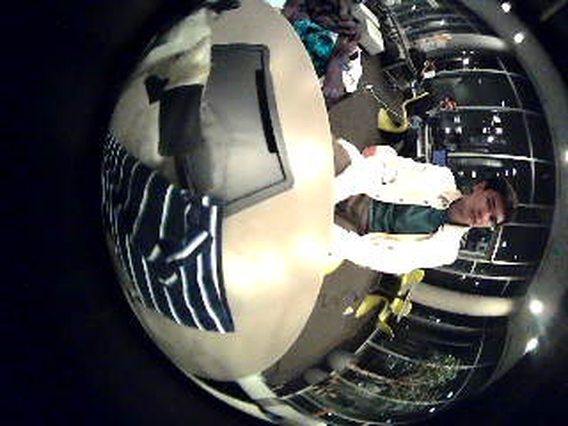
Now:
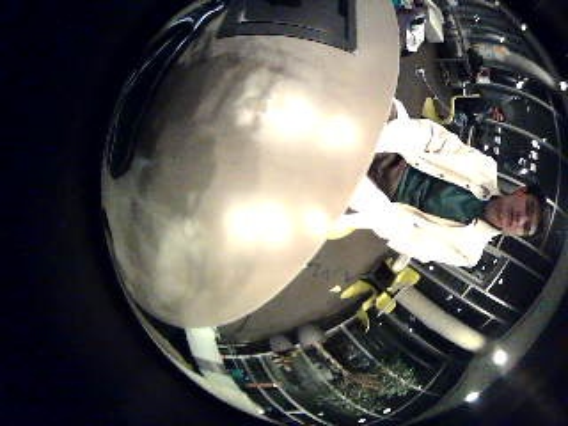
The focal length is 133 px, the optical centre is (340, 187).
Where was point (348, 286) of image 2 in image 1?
[360, 304]
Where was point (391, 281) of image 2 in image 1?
[398, 285]
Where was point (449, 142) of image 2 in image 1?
[402, 168]
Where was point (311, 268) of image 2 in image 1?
[319, 300]
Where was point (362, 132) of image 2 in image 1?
[318, 231]
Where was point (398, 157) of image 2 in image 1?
[360, 195]
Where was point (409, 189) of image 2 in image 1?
[377, 217]
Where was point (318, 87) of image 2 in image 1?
[280, 228]
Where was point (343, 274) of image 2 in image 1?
[351, 295]
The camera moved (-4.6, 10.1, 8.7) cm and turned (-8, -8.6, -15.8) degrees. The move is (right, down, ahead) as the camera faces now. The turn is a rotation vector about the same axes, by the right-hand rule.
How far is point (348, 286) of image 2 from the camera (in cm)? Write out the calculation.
In image 1: (360, 304)
Lens distortion: too large to triangulate
Estimated depth ≈ 203.0 cm
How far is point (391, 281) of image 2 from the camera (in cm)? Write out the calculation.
In image 1: (398, 285)
Lens distortion: too large to triangulate
Estimated depth ≈ 237.0 cm
